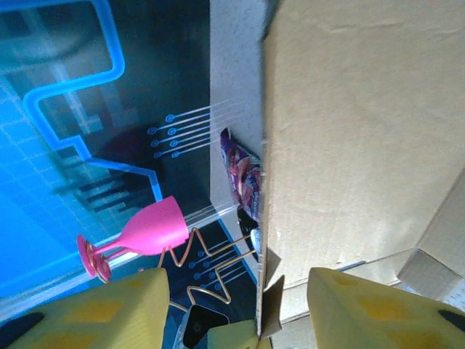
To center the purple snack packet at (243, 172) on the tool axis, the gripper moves 1 centimetre to the right and 12 centimetres down.
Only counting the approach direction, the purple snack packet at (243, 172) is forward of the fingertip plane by 34 centimetres.
